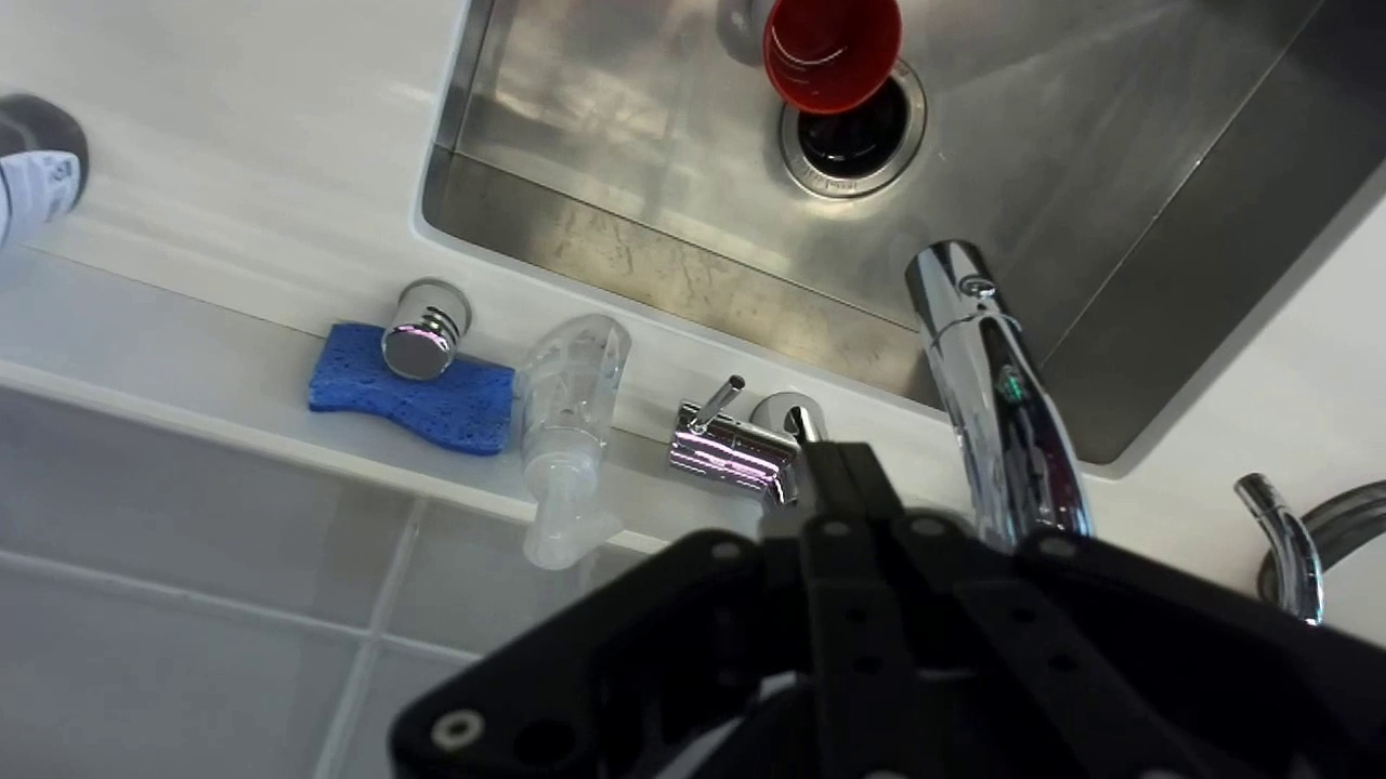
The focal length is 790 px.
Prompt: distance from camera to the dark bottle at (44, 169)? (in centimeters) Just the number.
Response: 40.4

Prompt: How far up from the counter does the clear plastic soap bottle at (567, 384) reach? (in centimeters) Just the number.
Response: 18.7

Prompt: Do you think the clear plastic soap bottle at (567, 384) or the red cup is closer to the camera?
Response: clear plastic soap bottle

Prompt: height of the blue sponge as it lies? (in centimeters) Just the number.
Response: 7.7

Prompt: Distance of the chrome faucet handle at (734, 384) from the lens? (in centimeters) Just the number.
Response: 43.9

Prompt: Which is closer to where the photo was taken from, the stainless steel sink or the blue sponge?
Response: blue sponge

